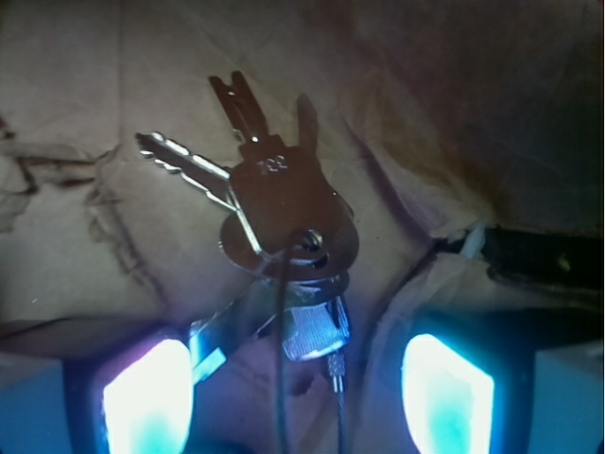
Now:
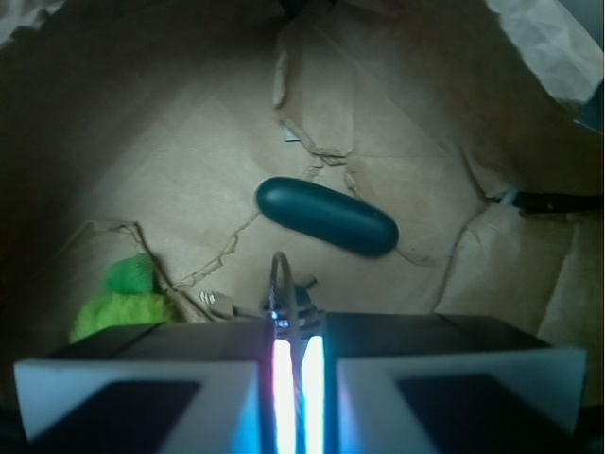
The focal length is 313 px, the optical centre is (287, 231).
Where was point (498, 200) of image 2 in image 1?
[456, 247]
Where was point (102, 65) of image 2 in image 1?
out of view
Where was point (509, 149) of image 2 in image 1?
[461, 133]
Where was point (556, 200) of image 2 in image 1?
[588, 240]
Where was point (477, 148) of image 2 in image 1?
[394, 137]
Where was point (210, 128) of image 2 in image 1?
out of view
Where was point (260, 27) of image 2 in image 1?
out of view
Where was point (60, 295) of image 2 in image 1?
out of view
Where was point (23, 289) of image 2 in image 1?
out of view
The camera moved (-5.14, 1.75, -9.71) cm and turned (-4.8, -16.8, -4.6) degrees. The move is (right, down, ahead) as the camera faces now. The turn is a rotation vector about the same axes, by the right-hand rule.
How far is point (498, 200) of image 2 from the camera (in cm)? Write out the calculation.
In image 1: (456, 247)
Lens distortion: too large to triangulate
Depth by eye ≈ 15.3 cm
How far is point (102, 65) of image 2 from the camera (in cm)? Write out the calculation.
In image 1: out of view, so can't triangulate
Depth by eye ≈ 13.4 cm
